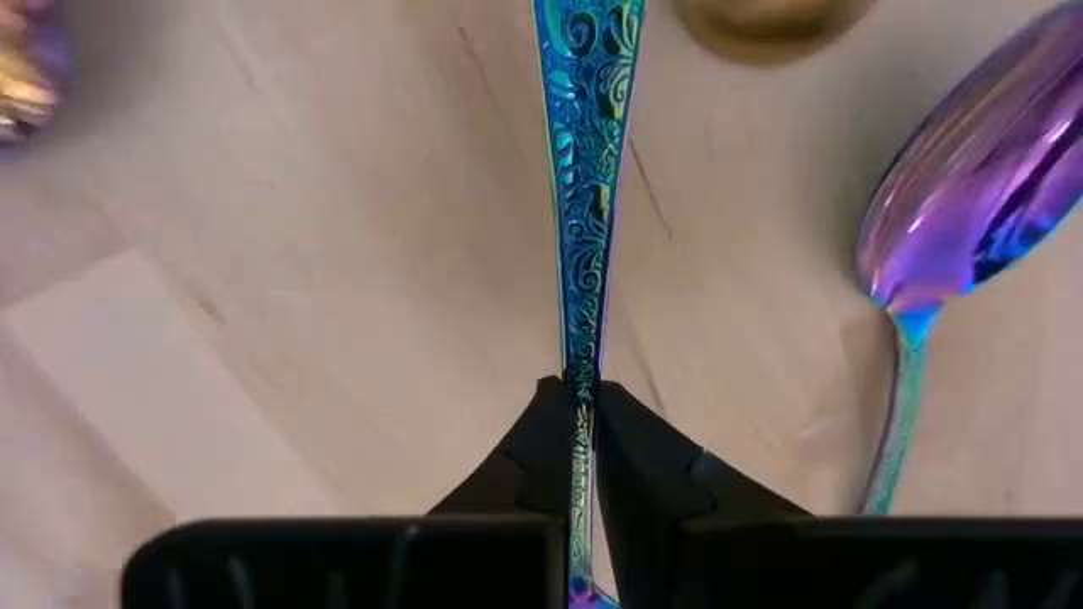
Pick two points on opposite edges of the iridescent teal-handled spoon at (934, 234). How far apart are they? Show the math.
Real span ≈ 2.9 cm
Edge pixels: (875, 198), (998, 273)
Span in the image = √((998 - 875)² + (273 - 198)²) = 144 px
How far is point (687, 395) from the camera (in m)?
0.136
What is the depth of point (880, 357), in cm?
13.3
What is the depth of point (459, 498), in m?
0.062
